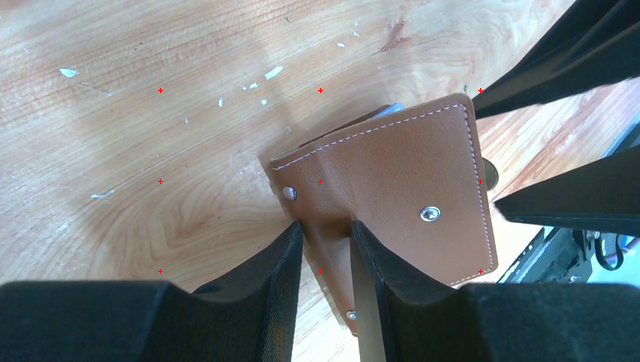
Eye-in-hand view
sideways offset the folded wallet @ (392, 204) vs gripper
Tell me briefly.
Approximately 3.0 cm to the right.

